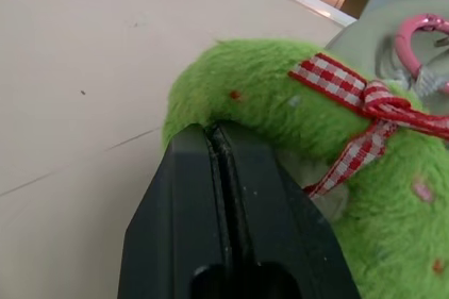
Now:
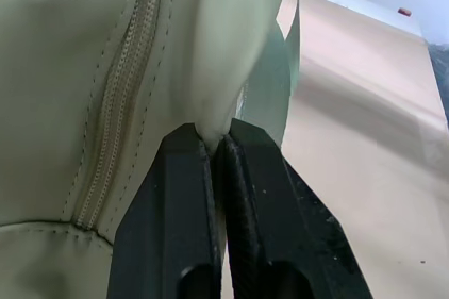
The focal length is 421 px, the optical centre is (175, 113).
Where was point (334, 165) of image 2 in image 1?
out of view
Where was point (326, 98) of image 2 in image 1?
out of view
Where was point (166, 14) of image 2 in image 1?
out of view
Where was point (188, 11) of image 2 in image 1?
out of view
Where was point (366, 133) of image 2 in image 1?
out of view
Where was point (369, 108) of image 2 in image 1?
out of view
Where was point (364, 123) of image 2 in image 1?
out of view
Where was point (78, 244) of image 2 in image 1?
out of view
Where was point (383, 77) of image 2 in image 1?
out of view
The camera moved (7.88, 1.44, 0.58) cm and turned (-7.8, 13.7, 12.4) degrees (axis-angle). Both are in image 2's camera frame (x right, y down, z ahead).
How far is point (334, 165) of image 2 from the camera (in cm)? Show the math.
Match in image 1: out of view, so can't triangulate
Estimated depth ≈ 31.0 cm
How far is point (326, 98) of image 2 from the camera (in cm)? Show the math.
Match in image 1: out of view, so can't triangulate
Estimated depth ≈ 39.1 cm
